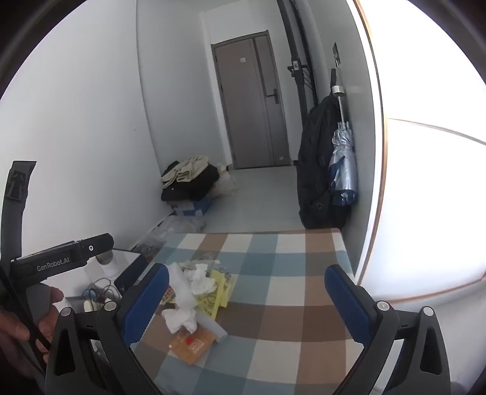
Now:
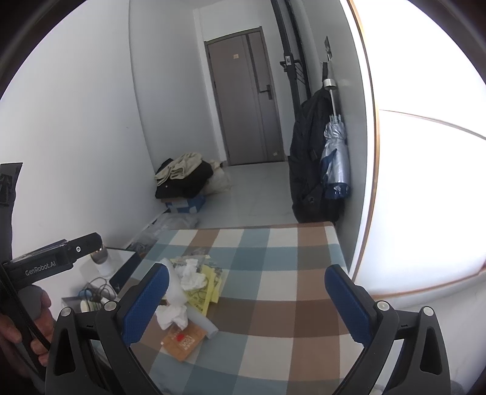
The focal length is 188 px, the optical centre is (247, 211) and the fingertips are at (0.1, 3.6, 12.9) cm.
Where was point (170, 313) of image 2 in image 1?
[179, 316]
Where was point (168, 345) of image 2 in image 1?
[177, 348]
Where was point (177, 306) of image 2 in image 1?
[187, 310]
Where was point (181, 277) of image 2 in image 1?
[191, 282]
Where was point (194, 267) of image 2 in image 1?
[204, 272]
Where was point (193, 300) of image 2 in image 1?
[202, 304]
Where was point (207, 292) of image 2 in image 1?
[216, 296]
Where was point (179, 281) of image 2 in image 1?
[189, 285]
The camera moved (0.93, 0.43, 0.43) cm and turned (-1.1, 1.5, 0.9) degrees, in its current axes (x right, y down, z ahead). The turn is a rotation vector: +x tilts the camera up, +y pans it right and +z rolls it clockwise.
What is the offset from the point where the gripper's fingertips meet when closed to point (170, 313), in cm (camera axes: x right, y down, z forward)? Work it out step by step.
Same point in image 1: (179, 316)
Lens distortion: too large to triangulate
Estimated depth ≈ 23.4 cm
Right of the camera ≈ -11.6 cm
Down from the camera ≈ 15.3 cm
From the fingertips = (right, down, depth) - fingertips = (-11.6, 15.3, 23.4) - (0.1, 3.6, 12.9) = (-11.7, 11.7, 10.5) cm
Between the fingers? no
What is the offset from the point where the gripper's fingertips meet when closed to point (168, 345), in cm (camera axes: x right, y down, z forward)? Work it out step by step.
Same point in image 1: (177, 348)
Lens distortion: too large to triangulate
Estimated depth ≈ 20.5 cm
Right of the camera ≈ -11.7 cm
Down from the camera ≈ 19.8 cm
From the fingertips = (right, down, depth) - fingertips = (-11.7, 19.8, 20.5) - (0.1, 3.6, 12.9) = (-11.8, 16.2, 7.6) cm
Between the fingers? no
